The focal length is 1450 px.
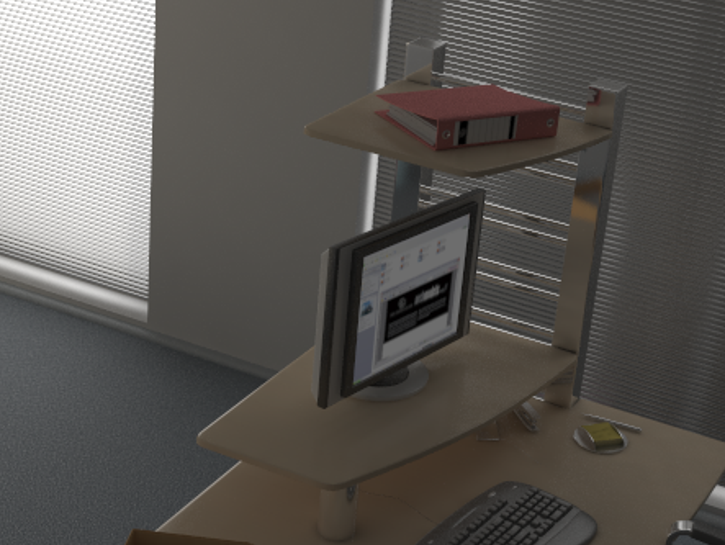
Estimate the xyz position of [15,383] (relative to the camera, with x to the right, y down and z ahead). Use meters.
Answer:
(-1.15, 0.37, 4.99)

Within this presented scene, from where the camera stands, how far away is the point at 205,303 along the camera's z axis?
5.19 meters

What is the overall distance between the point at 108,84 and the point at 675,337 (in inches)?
84.7

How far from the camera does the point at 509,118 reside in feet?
10.2

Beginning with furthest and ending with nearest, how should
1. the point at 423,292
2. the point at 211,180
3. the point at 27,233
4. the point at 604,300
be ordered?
the point at 27,233, the point at 211,180, the point at 604,300, the point at 423,292

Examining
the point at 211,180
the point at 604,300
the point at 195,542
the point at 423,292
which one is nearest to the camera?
the point at 195,542

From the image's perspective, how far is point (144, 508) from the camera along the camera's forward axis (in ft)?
14.4

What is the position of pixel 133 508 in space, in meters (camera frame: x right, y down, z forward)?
(-0.67, 0.69, 4.39)

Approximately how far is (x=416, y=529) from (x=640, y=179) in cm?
163

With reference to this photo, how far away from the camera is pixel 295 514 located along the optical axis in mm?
3123

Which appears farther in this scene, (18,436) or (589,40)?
(18,436)

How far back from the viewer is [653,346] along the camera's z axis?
176 inches

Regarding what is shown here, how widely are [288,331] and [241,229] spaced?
385 millimetres

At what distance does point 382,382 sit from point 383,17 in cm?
161

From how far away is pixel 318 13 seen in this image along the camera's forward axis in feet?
15.0

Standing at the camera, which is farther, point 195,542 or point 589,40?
point 589,40

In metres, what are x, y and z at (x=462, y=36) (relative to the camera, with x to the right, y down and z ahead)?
(0.31, -0.72, 4.43)

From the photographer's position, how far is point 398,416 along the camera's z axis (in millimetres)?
3210

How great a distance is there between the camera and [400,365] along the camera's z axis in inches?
129

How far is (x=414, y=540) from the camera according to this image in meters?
3.06

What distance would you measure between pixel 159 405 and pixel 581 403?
1780mm

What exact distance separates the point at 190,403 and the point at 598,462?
192 centimetres

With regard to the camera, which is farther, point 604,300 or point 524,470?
point 604,300
